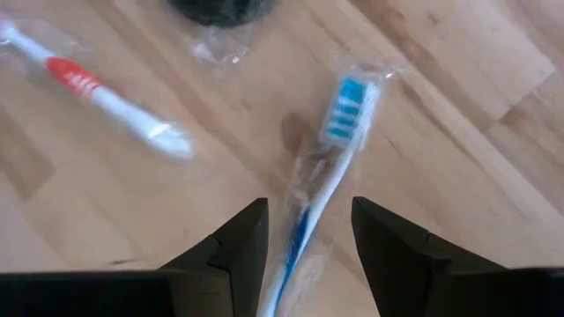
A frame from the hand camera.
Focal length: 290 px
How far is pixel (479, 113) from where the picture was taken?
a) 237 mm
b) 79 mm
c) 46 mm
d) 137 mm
d
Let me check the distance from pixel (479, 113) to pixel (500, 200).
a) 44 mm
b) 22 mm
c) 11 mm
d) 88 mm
a
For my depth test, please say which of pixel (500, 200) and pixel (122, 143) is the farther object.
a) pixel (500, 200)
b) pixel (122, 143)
b
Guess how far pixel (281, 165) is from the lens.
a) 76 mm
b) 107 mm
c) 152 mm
c
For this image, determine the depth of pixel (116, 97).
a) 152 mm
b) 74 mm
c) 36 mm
a
